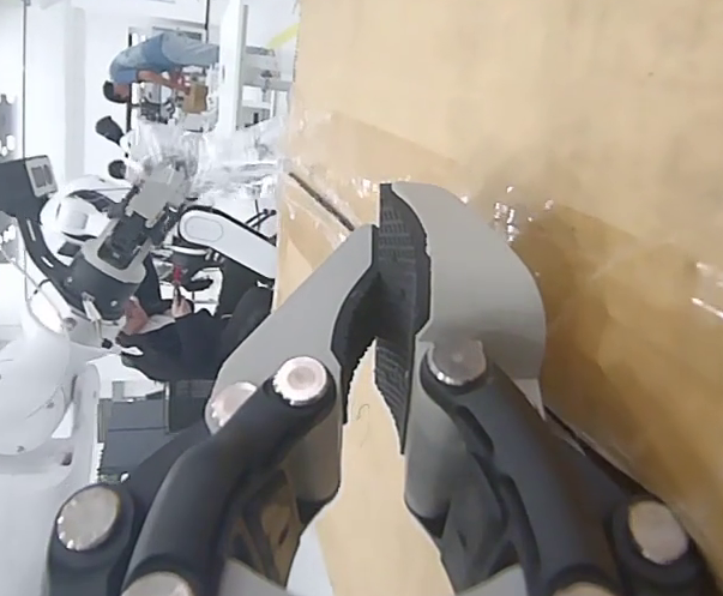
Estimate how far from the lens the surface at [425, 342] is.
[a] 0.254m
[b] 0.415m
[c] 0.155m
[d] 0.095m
[d] 0.095m

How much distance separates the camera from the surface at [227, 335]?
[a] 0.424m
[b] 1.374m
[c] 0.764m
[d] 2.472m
[d] 2.472m

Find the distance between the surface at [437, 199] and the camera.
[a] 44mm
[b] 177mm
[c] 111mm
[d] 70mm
[c] 111mm

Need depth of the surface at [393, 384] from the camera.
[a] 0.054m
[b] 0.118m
[b] 0.118m

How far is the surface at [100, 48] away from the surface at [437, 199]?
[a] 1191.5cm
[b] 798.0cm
[b] 798.0cm

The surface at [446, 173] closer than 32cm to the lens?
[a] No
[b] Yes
[b] Yes

